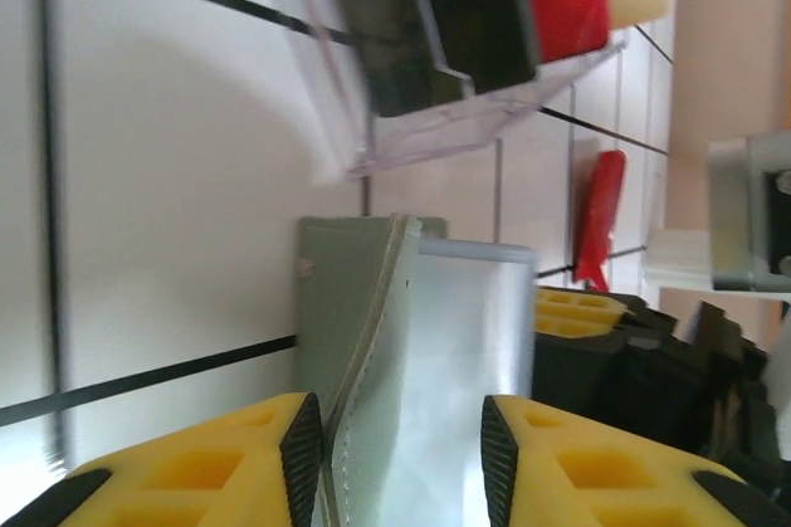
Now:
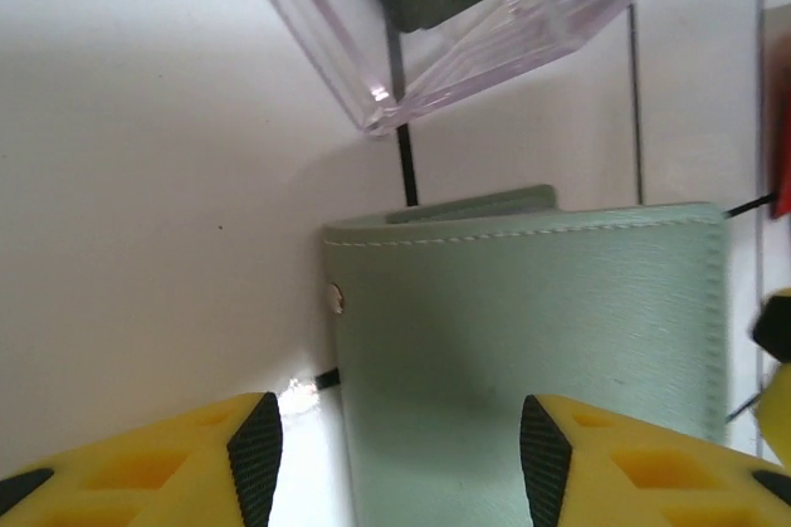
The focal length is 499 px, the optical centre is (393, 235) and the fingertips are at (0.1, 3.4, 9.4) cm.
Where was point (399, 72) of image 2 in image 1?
[372, 140]
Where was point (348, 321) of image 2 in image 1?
[314, 283]
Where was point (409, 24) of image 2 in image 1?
[385, 113]
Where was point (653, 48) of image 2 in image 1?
[510, 152]
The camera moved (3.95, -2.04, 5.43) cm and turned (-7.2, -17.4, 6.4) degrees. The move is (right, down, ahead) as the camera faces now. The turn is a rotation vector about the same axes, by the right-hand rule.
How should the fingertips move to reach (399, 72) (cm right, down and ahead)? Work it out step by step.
In image 1: (372, 140)
Lens distortion: small
Corrected for the turn = (372, 140) rotated by (7.2, 17.4, -6.4) degrees = (513, 63)
Shift in x = 513 - 399 = 114 px
Pixels from centre = 513 - 393 = 120 px
Depth = (focal length * move right - pixels from centre * move ahead) / shift = (499 * 3.95 - 120 * 5.43) / 114 = (1971.05 - 651.6) / 114 = 1319.45 / 114 = 11.6 cm
Right of the camera = (x - centre x) * depth / focal length = (399 - 393) * 11.6 / 499 = 0.1 cm
Down from the camera = (y - centre y) * depth / focal length = (72 - 235) * 11.6 / 499 = -3.8 cm
From the fingertips = (right, down, depth) - fingertips = (0.1, -3.8, 11.6) - (0.1, 3.4, 9.4) = (0.0, -7.2, 2.2) cm
Between the fingers? no
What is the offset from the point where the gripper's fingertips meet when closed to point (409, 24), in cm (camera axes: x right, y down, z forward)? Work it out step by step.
In image 1: (385, 113)
Lens distortion: small
Corrected for the turn = (385, 113) rotated by (7.2, 17.4, -6.4) degrees = (525, 30)
Shift in x = 525 - 409 = 116 px
Pixels from centre = 525 - 393 = 132 px
Depth = (focal length * move right - pixels from centre * move ahead) / shift = (499 * 3.95 - 132 * 5.43) / 116 = (1971.05 - 716.76) / 116 = 1254.29 / 116 = 10.8 cm
Right of the camera = (x - centre x) * depth / focal length = (409 - 393) * 10.8 / 499 = 0.3 cm
Down from the camera = (y - centre y) * depth / focal length = (24 - 235) * 10.8 / 499 = -4.6 cm
From the fingertips = (right, down, depth) - fingertips = (0.3, -4.6, 10.8) - (0.1, 3.4, 9.4) = (0.2, -8.0, 1.4) cm
Between the fingers? no
